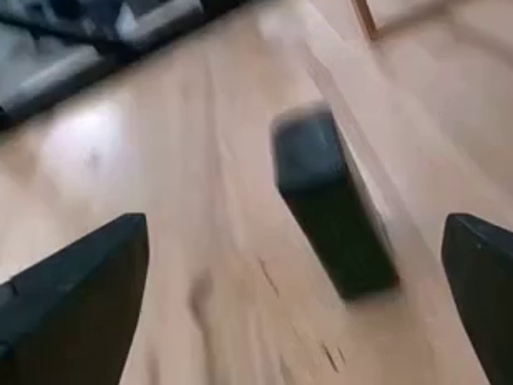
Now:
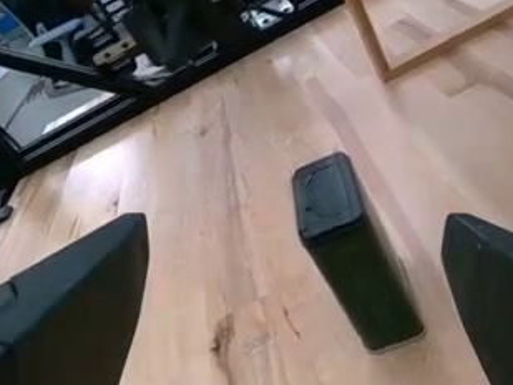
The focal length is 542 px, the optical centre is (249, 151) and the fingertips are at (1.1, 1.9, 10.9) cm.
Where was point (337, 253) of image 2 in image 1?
[315, 202]
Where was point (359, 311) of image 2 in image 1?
[336, 263]
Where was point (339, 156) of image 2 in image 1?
[323, 116]
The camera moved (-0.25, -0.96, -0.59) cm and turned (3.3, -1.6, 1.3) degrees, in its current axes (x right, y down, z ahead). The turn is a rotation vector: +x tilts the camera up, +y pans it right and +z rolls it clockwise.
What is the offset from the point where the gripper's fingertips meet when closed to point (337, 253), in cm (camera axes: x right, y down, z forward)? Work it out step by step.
In image 1: (315, 202)
Lens distortion: small
With the camera's turn undone = (315, 202) rotated by (-3.3, 1.6, -1.3) degrees = (332, 232)
Disparity in y = 232 − 253 = -21 px
Pixels from centre = 232 − 151 = 81 px
Depth = (focal length × move down − pixels from centre × move ahead) / disparity = (542 × (-0.96) − 81 × (-0.59)) / (-21) = (-520.32 − (-47.79)) / (-21) = -472.53 / (-21) = 22.5 cm
Right of the camera = (x − centre x) × depth / focal length = (337 − 249) × 22.5 / 542 = 3.7 cm
Down from the camera = (y − centre y) × depth / focal length = (253 − 151) × 22.5 / 542 = 4.2 cm
From the fingertips = (right, down, depth) − fingertips = (3.7, 4.2, 22.5) − (1.1, 1.9, 10.9) = (2.6, 2.3, 11.6) cm
Between the fingers? no
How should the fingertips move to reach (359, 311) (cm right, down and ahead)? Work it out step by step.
In image 1: (336, 263)
Lens distortion: small
With the camera's turn undone = (336, 263) rotated by (-3.3, 1.6, -1.3) degrees = (356, 294)
Disparity in y = 294 − 311 = -17 px
Pixels from centre = 294 − 151 = 143 px
Depth = (focal length × move down − pixels from centre × move ahead) / disparity = (542 × (-0.96) − 143 × (-0.59)) / (-17) = (-520.32 − (-84.37)) / (-17) = -435.95 / (-17) = 25.6 cm
Right of the camera = (x − centre x) × depth / focal length = (359 − 249) × 25.6 / 542 = 5.2 cm
Down from the camera = (y − centre y) × depth / focal length = (311 − 151) × 25.6 / 542 = 7.6 cm
From the fingertips = (right, down, depth) − fingertips = (5.2, 7.6, 25.6) − (1.1, 1.9, 10.9) = (4.1, 5.7, 14.7) cm
Between the fingers? no
